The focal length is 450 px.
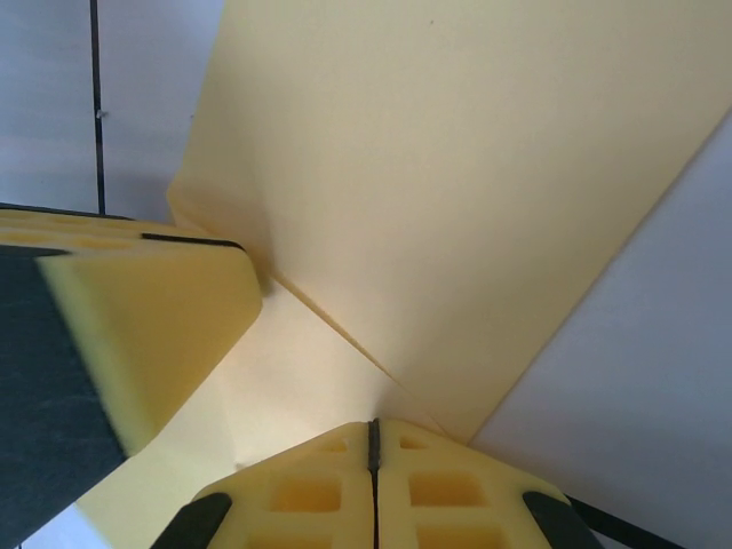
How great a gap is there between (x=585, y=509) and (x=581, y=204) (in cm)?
5.0

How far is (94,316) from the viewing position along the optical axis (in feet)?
0.222

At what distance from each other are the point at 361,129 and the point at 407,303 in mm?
34

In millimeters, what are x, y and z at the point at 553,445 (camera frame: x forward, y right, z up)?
(75, 31, -28)

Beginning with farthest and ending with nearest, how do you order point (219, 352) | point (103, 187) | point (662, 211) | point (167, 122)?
1. point (103, 187)
2. point (167, 122)
3. point (219, 352)
4. point (662, 211)

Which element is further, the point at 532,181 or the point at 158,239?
the point at 158,239

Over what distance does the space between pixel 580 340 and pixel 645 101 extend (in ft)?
0.116

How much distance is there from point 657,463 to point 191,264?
8.3 centimetres

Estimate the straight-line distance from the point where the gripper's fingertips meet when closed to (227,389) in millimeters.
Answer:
49

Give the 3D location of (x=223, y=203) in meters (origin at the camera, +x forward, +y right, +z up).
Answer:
(0.110, -0.035, 0.019)

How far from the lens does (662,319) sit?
0.209ft

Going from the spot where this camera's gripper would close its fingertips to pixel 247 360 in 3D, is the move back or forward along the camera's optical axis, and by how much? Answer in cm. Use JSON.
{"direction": "forward", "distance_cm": 2.1}

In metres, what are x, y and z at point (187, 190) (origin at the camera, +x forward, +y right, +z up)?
(0.117, -0.046, 0.023)

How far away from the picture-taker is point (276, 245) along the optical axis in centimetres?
10.3

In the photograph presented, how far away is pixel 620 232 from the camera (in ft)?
0.213

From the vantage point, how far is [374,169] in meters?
0.086

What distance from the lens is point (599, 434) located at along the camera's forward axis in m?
0.071

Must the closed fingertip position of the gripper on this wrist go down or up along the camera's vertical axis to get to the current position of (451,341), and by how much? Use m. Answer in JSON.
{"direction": "up", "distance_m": 0.023}

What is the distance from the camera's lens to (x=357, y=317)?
0.306ft

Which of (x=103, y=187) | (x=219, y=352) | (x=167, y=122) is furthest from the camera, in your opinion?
(x=103, y=187)

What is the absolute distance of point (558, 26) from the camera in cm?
6.5

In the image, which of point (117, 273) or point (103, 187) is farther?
point (103, 187)

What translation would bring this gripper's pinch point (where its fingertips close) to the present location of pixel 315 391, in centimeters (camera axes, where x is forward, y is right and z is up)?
(1.0, -1.4, 0.9)

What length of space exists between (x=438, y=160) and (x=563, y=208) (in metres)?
0.022

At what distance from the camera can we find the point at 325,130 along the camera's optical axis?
0.090 meters

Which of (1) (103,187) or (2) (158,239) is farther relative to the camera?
(1) (103,187)

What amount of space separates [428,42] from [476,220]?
3.1cm
